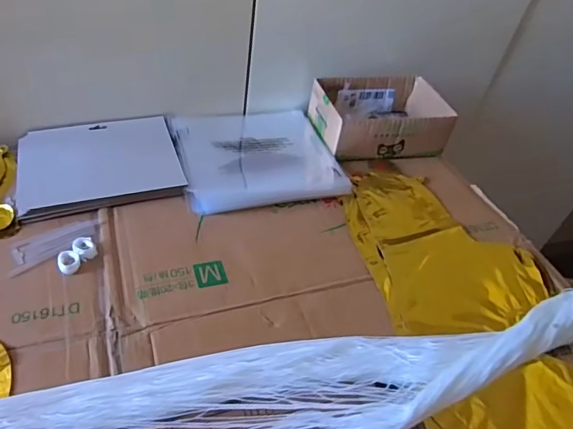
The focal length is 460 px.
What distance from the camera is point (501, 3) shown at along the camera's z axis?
77.4 cm

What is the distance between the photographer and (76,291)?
47.3 centimetres

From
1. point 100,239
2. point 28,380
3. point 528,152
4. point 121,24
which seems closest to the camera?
point 28,380

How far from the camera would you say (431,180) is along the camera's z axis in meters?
0.70

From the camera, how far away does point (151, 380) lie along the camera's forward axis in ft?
1.32

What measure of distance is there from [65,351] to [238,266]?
198 millimetres

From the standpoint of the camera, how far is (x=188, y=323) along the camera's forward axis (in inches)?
18.38

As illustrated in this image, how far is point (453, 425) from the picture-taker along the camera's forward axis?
0.45 metres

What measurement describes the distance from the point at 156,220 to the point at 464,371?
14.43 inches

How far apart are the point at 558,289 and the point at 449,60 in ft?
1.49

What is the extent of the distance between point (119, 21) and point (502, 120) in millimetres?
1074

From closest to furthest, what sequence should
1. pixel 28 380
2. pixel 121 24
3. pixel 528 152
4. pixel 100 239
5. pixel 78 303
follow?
pixel 28 380 → pixel 78 303 → pixel 100 239 → pixel 121 24 → pixel 528 152

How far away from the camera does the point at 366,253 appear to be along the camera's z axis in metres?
0.57

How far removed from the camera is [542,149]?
1.33m

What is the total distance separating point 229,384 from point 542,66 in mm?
1160

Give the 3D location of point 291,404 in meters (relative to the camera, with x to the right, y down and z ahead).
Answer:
(0.002, 0.168, 0.421)

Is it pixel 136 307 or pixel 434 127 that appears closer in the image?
pixel 136 307

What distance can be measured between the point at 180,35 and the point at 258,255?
363 mm

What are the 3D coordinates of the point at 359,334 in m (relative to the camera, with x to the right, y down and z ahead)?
(0.071, 0.120, 0.481)

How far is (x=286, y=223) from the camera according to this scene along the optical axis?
1.936 ft

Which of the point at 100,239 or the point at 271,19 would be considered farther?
the point at 271,19

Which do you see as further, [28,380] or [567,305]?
[567,305]

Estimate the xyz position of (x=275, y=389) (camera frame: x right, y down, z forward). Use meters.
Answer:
(-0.012, 0.156, 0.424)
